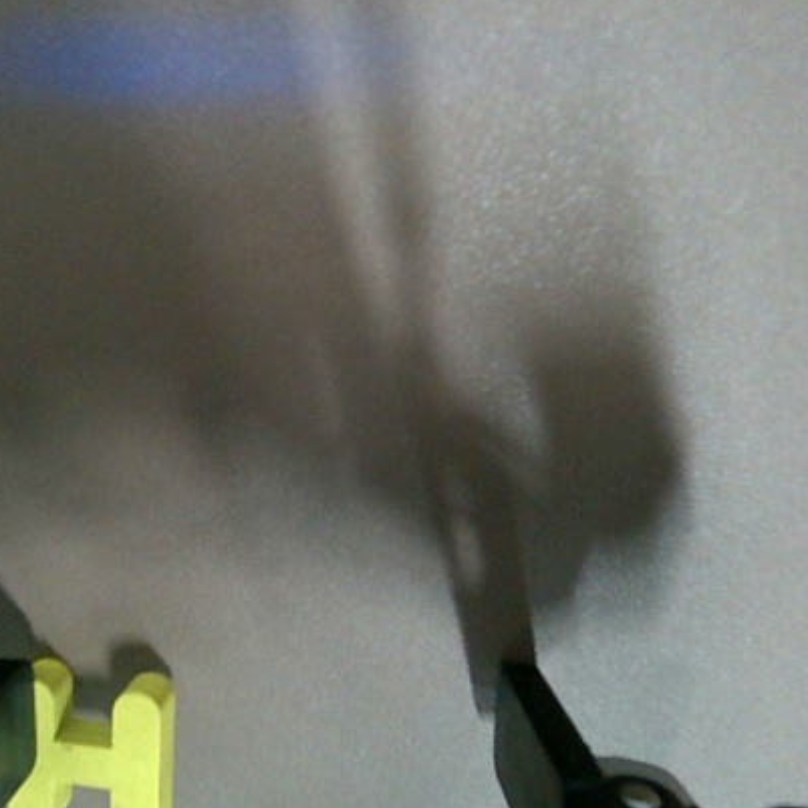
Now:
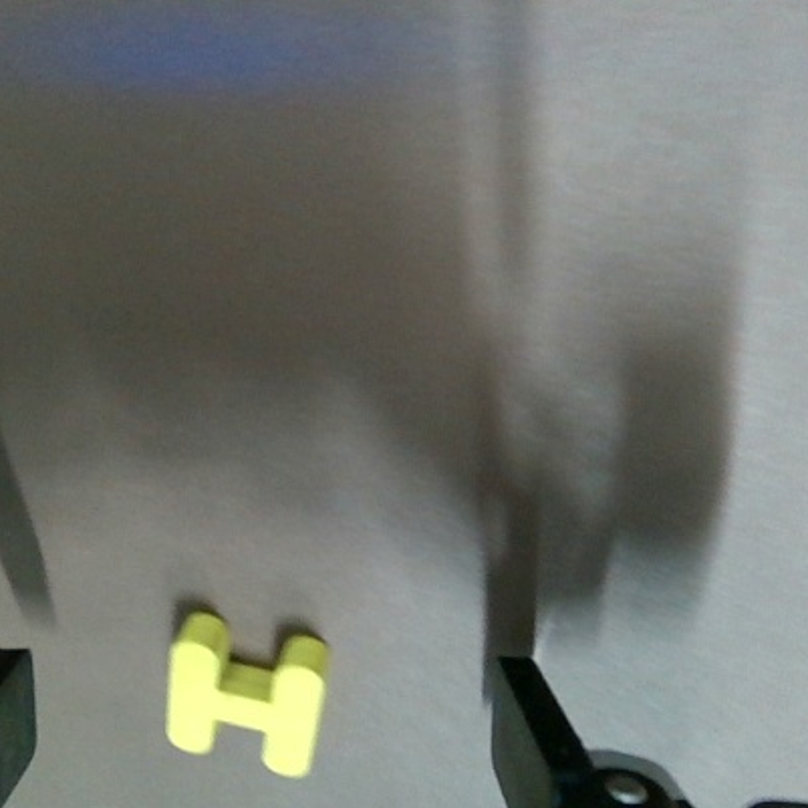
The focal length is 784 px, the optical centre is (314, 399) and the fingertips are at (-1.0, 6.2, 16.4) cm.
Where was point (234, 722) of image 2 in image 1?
[76, 783]
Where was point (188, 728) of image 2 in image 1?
[29, 801]
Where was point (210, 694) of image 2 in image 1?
[49, 749]
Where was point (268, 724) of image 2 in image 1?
[111, 777]
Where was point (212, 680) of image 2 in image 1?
[51, 731]
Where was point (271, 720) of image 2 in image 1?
[113, 771]
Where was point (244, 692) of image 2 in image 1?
[83, 739]
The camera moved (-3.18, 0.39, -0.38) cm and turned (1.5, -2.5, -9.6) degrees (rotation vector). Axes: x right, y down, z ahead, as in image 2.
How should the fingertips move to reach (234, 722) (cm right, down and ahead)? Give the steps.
Same point in image 1: (76, 783)
Lens distortion: small
Corrected for the turn = (76, 783) rotated by (-1.5, 2.5, 9.6) degrees = (48, 761)
Shift in x = 48 − 234 = -186 px
Pixels from centre = 48 − 314 = -266 px
Depth = (focal length × move right − pixels from centre × move ahead) / shift = (784 × (-3.18) − (-266) × (-0.38)) / (-186) = (-2493.12 − 101.08) / (-186) = -2594.2 / (-186) = 13.9 cm
Right of the camera = (x − centre x) × depth / focal length = (234 − 314) × 13.9 / 784 = -1.4 cm
Down from the camera = (y − centre y) × depth / focal length = (722 − 399) × 13.9 / 784 = 5.7 cm
From the fingertips = (right, down, depth) − fingertips = (-1.4, 5.7, 13.9) − (-1.0, 6.2, 16.4) = (-0.4, -0.5, -2.5) cm
Would closing now pinch that exact spot? yes
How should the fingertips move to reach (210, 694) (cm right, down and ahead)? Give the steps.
Same point in image 1: (49, 749)
Lens distortion: small
Corrected for the turn = (49, 749) rotated by (-1.5, 2.5, 9.6) degrees = (28, 722)
Shift in x = 28 − 210 = -182 px
Pixels from centre = 28 − 314 = -286 px
Depth = (focal length × move right − pixels from centre × move ahead) / shift = (784 × (-3.18) − (-286) × (-0.38)) / (-182) = (-2493.12 − 108.68) / (-182) = -2601.8 / (-182) = 14.3 cm
Right of the camera = (x − centre x) × depth / focal length = (210 − 314) × 14.3 / 784 = -1.9 cm
Down from the camera = (y − centre y) × depth / focal length = (694 − 399) × 14.3 / 784 = 5.4 cm
From the fingertips = (right, down, depth) − fingertips = (-1.9, 5.4, 14.3) − (-1.0, 6.2, 16.4) = (-0.9, -0.8, -2.1) cm
Would closing now pinch that exact spot? maybe
